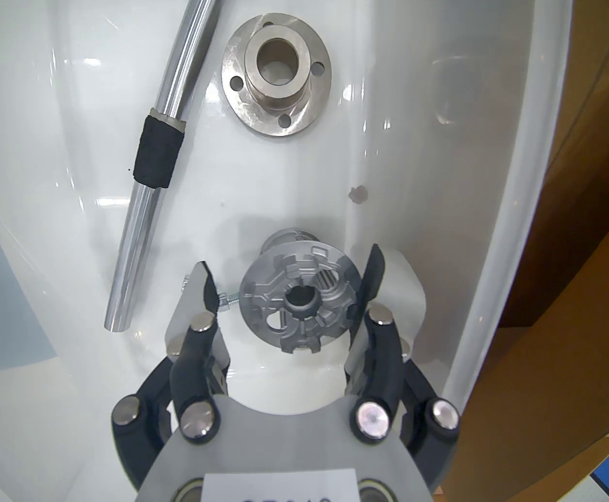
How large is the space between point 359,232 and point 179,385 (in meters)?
0.127

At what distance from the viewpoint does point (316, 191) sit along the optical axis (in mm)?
152

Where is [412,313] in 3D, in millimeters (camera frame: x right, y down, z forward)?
(38, 23, 86)

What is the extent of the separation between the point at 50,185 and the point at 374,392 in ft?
0.664

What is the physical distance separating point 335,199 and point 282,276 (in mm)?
73

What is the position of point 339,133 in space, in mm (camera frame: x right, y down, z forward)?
(20, -70, 140)

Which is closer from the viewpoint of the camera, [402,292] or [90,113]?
[402,292]

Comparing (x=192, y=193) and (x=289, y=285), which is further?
(x=192, y=193)

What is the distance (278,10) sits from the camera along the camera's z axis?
4.57 inches

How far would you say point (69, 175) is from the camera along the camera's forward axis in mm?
130

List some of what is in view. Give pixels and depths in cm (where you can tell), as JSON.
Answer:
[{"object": "steel rod", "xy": [157, 153], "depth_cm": 11.7}, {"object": "flanged ring", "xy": [276, 88]}, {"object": "clear plastic bin", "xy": [526, 187]}, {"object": "grey cast hub", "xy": [298, 304], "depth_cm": 11.4}]

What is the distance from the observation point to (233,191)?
14.8 centimetres

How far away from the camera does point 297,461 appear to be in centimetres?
5.0

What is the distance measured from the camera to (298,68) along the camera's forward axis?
10.6 cm

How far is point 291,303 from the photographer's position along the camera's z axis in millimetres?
114

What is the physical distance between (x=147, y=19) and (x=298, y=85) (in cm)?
9.5

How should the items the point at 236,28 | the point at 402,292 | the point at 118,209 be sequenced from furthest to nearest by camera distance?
the point at 118,209 > the point at 236,28 > the point at 402,292

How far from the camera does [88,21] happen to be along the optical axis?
0.107 meters
